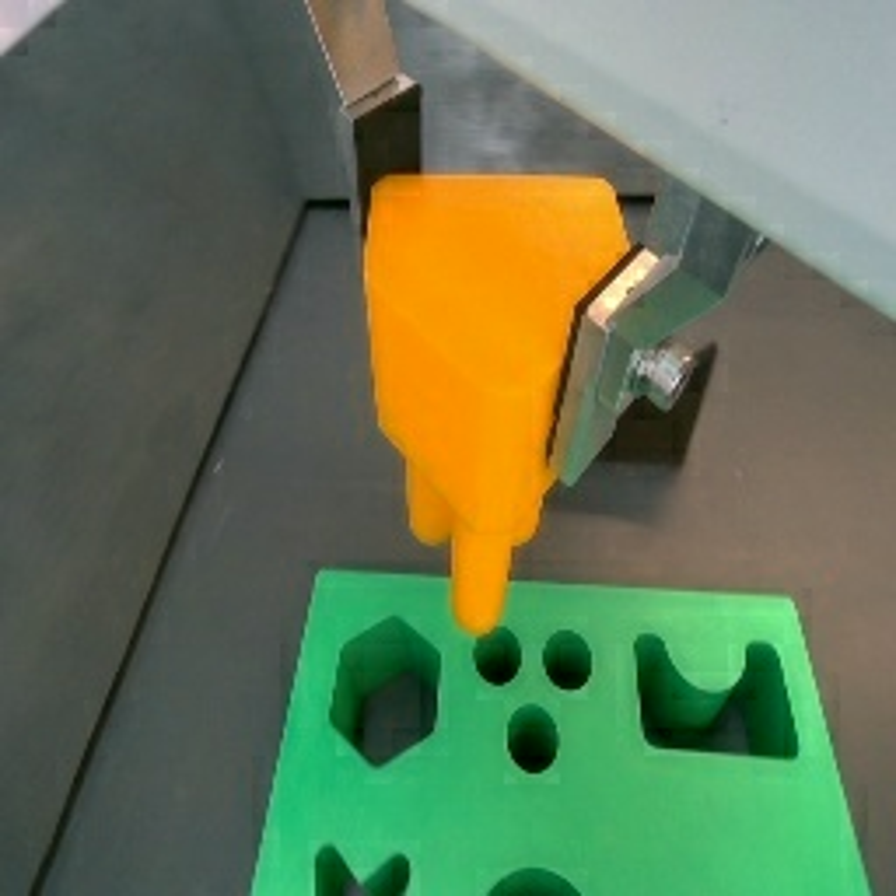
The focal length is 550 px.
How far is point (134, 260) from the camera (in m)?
0.388
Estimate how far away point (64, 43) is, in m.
0.396
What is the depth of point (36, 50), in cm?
38.0
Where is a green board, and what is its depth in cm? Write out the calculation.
Pixel: (631, 743)
Edge pixels: (285, 733), (827, 733)
Apparent size = 827 - 285 = 542 px
Physical size ≈ 22.8 cm
Distance = focal length · physical size / apparent size = 550 · 22.8 / 542 = 23.1 cm
